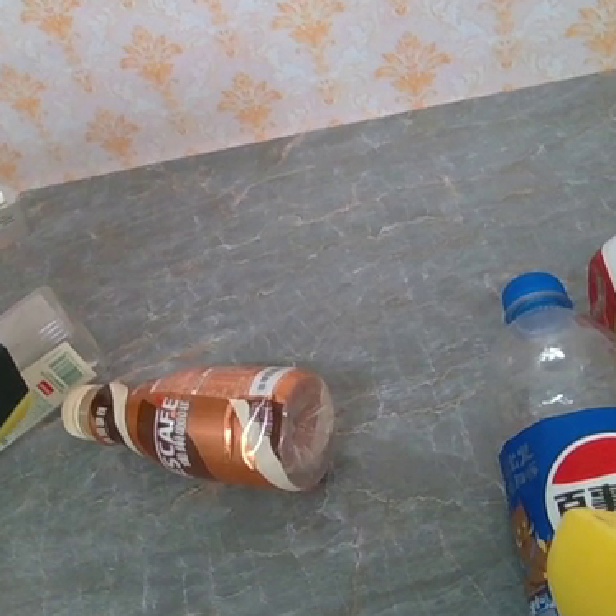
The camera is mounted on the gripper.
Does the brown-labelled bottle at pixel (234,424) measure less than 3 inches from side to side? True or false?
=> True
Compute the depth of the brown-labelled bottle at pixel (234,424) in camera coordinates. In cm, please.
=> Looks like 29.9 centimeters.
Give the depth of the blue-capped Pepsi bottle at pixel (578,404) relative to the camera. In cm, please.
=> The blue-capped Pepsi bottle at pixel (578,404) sits about 25.1 centimeters away.
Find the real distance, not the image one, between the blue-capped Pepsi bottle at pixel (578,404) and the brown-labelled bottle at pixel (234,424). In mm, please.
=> Best guess: 144 millimeters.
